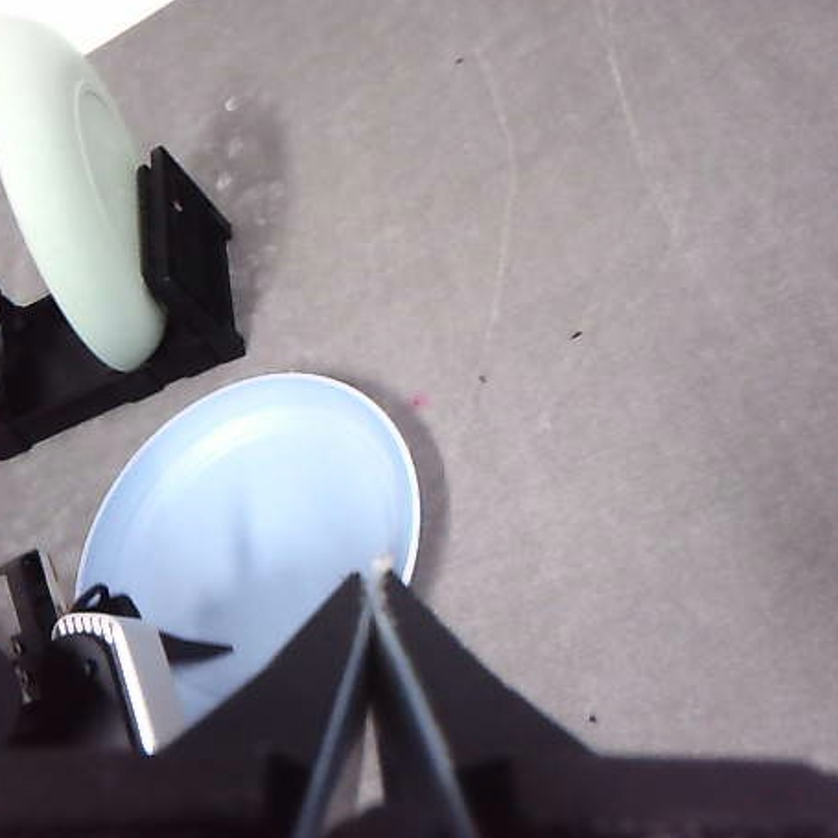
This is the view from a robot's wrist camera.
is the pale green plate at (67, 186) more right than the gripper fingers
Return a boolean.
Answer: false
If the gripper moves 10 centimeters in the direction it points, is it still short of the pale green plate at (67, 186), or not? Return a boolean.
Answer: true
Find how much the pale green plate at (67, 186) is above or below the end effector axis, per the wrist camera. (Unit: centimeters) Answer in a sentence.
Answer: Seen from the wrist camera, the pale green plate at (67, 186) sits off the gripper axis vertically, at 3.8 centimeters up.
